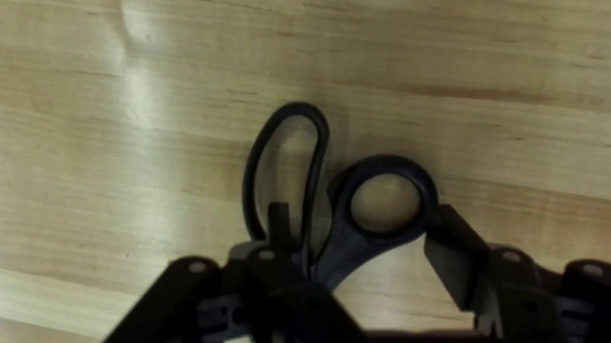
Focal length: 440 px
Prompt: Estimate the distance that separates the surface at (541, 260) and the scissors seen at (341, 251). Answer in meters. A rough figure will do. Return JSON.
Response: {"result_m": 0.08}

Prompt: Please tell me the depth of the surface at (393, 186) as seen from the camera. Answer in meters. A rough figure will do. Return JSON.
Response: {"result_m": 0.18}

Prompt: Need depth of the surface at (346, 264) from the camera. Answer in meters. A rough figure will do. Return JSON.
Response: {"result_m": 0.18}

